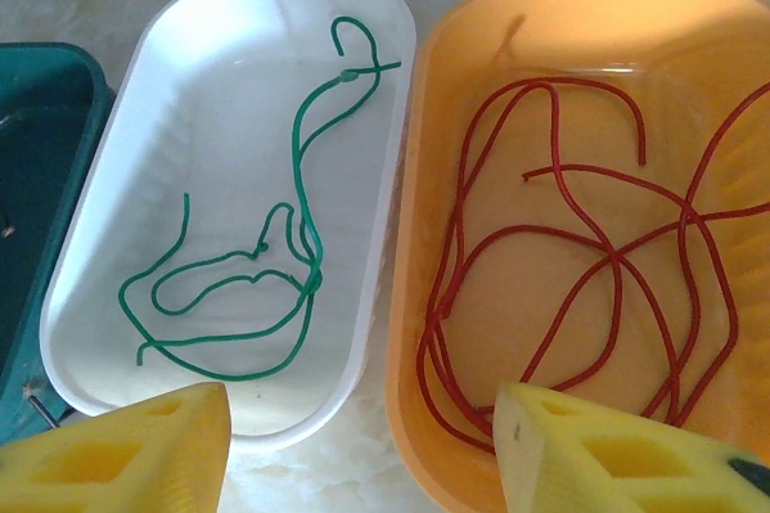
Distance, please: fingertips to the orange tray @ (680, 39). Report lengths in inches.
10 inches

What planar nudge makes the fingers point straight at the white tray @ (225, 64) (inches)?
left: 3 inches, up: 1 inch

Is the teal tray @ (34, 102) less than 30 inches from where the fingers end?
yes

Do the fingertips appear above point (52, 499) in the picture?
yes

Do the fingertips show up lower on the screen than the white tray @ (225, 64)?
yes

